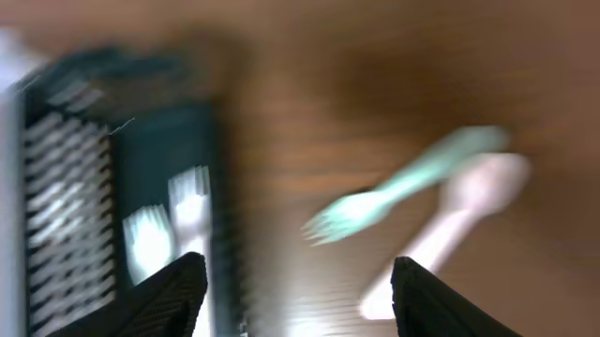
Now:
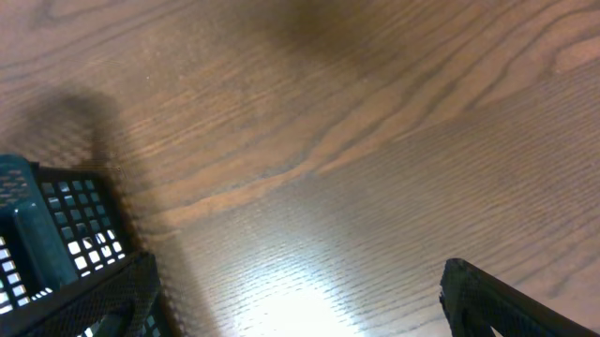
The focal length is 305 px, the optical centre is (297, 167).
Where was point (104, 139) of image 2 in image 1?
[241, 77]
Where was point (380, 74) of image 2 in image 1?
[570, 94]
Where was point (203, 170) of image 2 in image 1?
[339, 141]
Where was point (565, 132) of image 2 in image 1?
out of view
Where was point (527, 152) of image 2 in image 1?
out of view
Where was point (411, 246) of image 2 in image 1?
[558, 297]
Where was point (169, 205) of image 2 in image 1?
[288, 167]
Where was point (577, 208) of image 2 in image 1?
out of view
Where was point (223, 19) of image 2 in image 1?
out of view
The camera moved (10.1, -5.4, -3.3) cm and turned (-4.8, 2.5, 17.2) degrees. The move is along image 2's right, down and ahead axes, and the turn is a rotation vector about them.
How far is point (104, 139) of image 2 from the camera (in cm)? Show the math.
Match in image 1: (241, 77)
Lens distortion: small
With the camera's turn undone = (241, 77) rotated by (4.8, -2.5, -17.2) degrees = (197, 71)
Parallax in x = 197 - 104 = 93 px
Pixels from centre = 197 - 297 = -100 px
Depth = (focal length * move right - pixels from centre * move ahead) / parallax = (305 * 10.1 - (-100) * (-3.3)) / 93 = (3080.5 - 330) / 93 = 2750.5 / 93 = 29.6 cm
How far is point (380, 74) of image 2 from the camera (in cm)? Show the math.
Match in image 1: (570, 94)
Lens distortion: small
With the camera's turn undone = (570, 94) rotated by (4.8, -2.5, -17.2) degrees = (519, -6)
Parallax in x = 519 - 380 = 139 px
Pixels from centre = 519 - 297 = 222 px
Depth = (focal length * move right - pixels from centre * move ahead) / parallax = (305 * 10.1 - 222 * (-3.3)) / 139 = (3080.5 - (-732.6)) / 139 = 3813.1 / 139 = 27.4 cm
